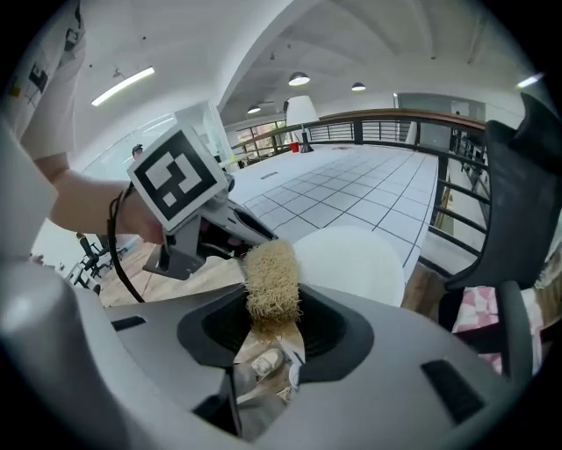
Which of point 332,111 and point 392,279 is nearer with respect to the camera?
point 392,279

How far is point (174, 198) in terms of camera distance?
8.5 cm

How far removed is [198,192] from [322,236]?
0.18 metres

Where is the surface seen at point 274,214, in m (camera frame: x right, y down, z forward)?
(-0.012, -0.016, 0.303)

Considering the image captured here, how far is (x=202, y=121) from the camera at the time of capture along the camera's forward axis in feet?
10.34

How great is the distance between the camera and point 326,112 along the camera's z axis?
200.78 inches

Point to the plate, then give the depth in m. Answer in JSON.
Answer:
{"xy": [356, 261], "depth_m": 0.158}

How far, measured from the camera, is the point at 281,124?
598.2 centimetres

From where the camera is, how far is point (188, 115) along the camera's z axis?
8.366ft

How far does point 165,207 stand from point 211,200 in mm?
40

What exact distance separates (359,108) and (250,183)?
21.464 feet

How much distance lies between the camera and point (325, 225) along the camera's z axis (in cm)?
23.2

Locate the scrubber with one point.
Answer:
(272, 279)

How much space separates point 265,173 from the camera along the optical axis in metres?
0.63

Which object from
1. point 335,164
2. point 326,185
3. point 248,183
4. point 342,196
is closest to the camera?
point 342,196

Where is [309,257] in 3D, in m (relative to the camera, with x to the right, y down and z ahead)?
(0.042, 0.050, 0.184)

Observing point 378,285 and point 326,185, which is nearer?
point 378,285

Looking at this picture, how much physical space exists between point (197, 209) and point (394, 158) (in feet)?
2.34

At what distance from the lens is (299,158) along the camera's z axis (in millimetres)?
728
